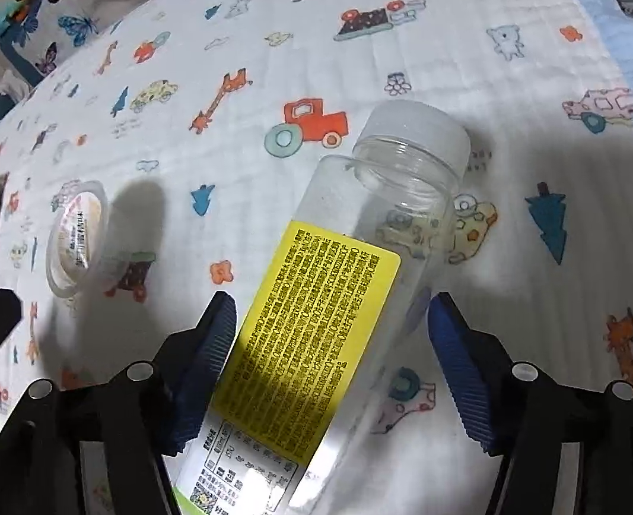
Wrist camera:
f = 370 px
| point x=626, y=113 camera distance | 11.4 cm |
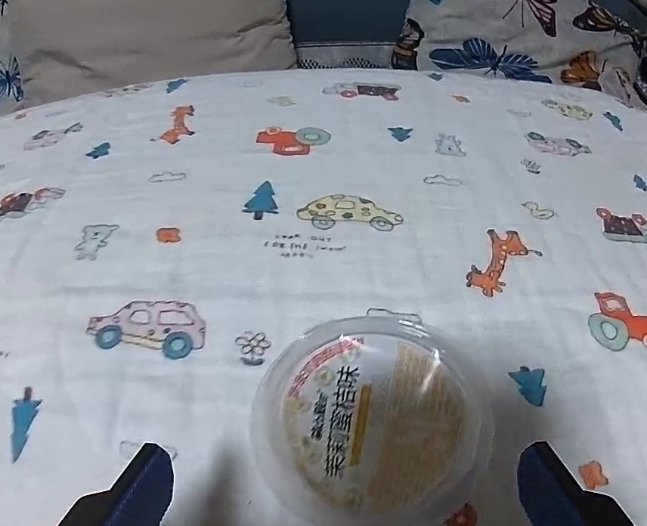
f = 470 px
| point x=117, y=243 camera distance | 22.0 cm |
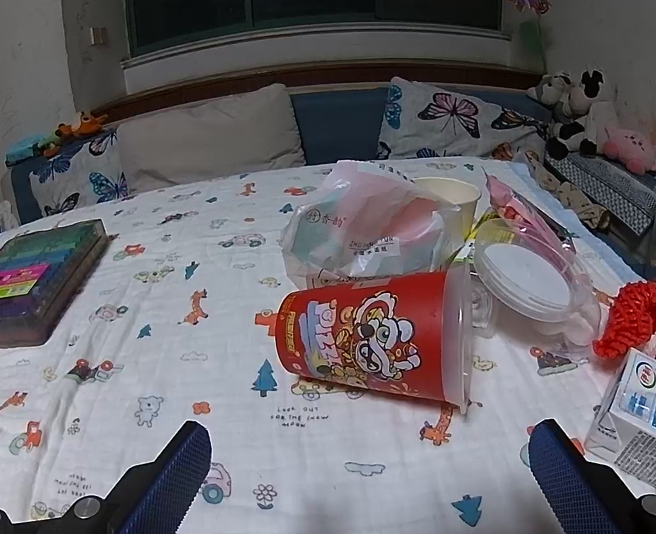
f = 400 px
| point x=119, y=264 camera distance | 44.0 cm |
